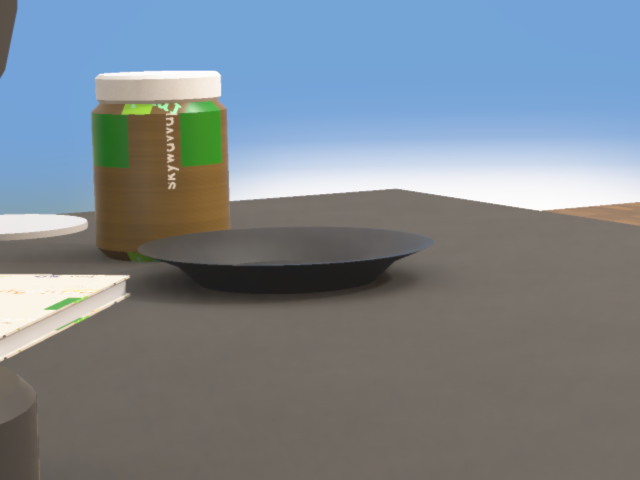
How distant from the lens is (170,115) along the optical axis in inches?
35.57

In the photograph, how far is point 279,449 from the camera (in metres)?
0.51

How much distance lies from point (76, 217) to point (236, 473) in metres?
0.63

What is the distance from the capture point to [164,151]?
0.91 meters

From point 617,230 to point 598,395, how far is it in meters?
0.44

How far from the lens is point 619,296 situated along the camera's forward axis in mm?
774

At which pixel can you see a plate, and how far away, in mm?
(286, 252), 889 mm

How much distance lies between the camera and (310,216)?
1111mm

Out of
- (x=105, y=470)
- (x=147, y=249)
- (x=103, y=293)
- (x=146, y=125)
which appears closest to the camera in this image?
(x=105, y=470)

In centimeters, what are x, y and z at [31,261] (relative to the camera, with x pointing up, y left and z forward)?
(-1.2, 15.4, 93.1)

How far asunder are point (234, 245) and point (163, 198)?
4.9cm

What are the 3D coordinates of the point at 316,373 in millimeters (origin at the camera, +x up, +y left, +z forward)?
(-48, 1, 622)

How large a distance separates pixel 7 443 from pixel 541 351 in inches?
11.05

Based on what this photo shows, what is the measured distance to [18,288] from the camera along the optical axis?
0.77m

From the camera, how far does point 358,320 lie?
28.68 inches

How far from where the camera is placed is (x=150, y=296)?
80.4cm

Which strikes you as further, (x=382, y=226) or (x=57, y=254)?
(x=382, y=226)

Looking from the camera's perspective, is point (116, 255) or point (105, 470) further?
point (116, 255)
